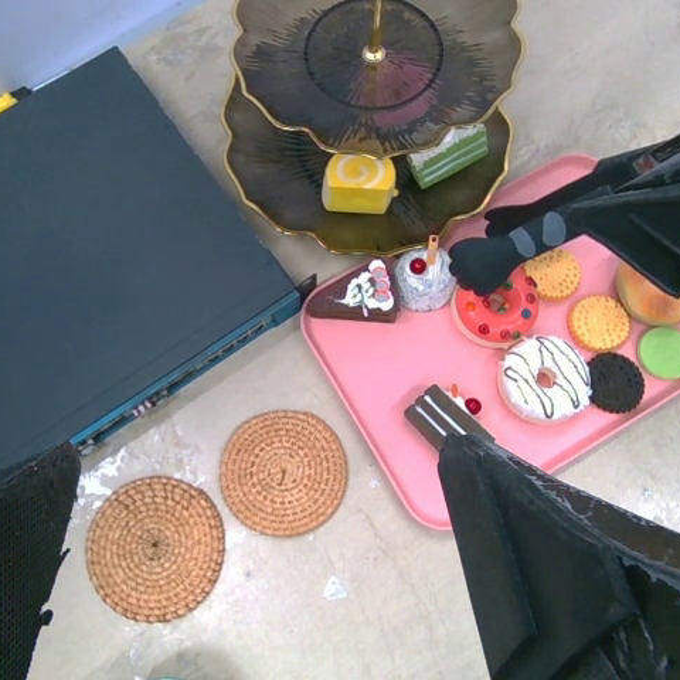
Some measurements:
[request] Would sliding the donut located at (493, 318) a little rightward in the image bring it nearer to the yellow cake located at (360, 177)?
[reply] no
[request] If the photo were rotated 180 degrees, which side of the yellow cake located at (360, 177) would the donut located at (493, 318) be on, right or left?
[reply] left
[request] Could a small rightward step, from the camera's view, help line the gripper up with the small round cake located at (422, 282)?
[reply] yes
